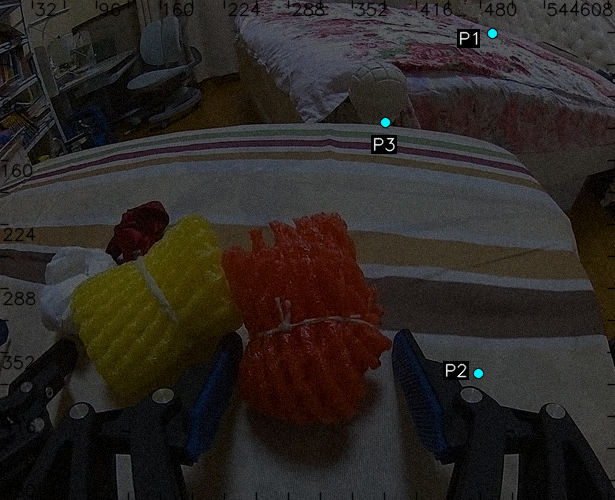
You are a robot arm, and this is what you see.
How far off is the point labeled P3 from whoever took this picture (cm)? Roughly 44.6cm from the viewpoint.
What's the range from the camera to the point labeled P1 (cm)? Approximately 118.5cm.
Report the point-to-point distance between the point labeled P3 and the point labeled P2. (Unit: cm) About 42.6cm.
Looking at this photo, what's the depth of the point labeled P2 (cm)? That's 10.9cm.
